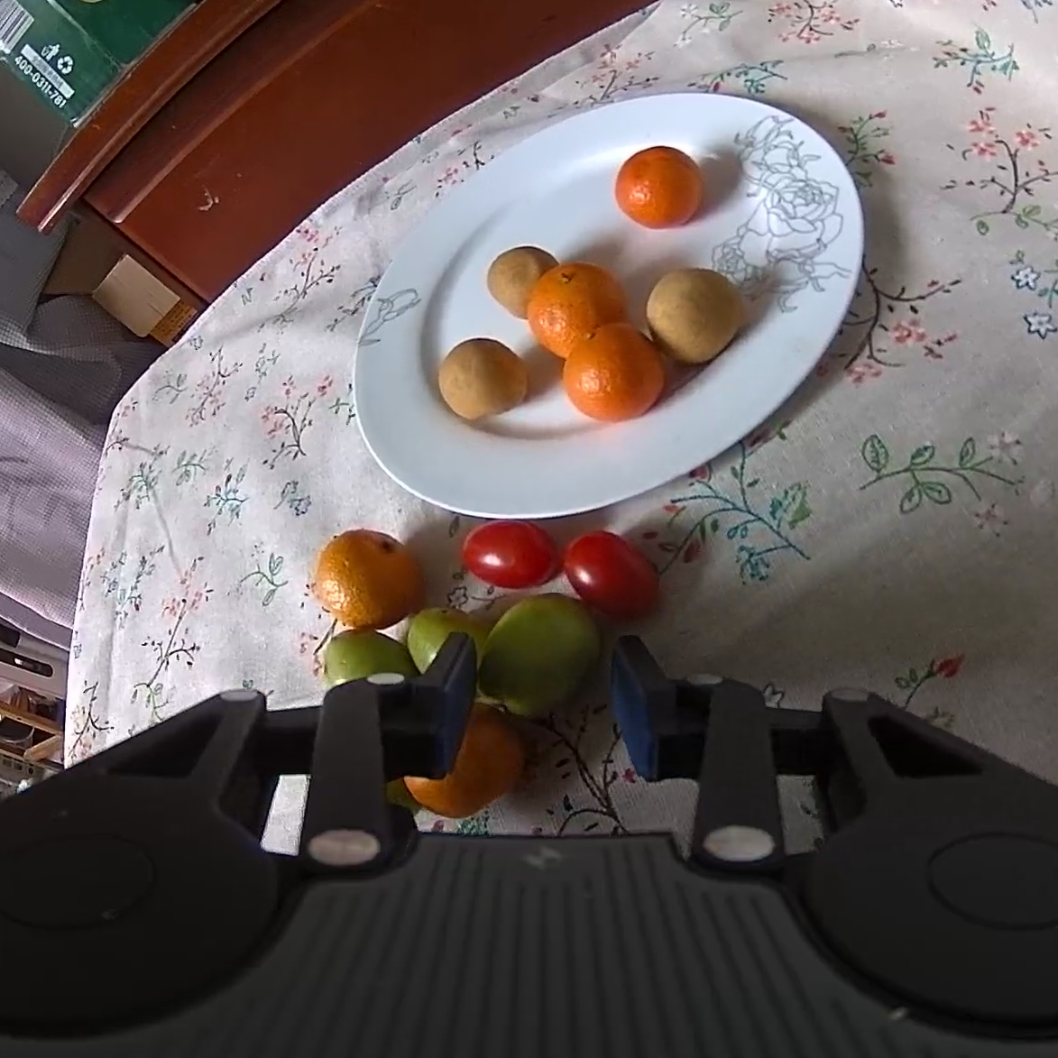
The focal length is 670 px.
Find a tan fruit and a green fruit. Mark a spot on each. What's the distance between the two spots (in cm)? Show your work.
Tan fruit: pixel (696, 310), depth ~ 18.2 cm
Green fruit: pixel (541, 648), depth ~ 15.9 cm
Gap in the image plane ~ 9.9 cm
Depth gap = 18.2 - 15.9 = 2.3 cm
Total distance = sqrt(gap in the image plane**2 + depth gap**2) = sqrt(9.9**2 + 2.3**2) = 10.2 cm
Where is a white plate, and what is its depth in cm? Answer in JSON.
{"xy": [782, 225], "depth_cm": 20.1}
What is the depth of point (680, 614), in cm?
17.1
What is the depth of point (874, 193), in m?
0.197
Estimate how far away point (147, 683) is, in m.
0.279
